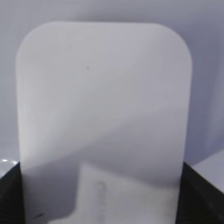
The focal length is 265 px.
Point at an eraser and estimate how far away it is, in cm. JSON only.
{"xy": [103, 108], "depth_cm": 9.3}
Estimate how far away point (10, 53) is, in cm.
12.5
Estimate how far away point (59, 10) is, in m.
0.119
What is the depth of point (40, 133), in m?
0.096
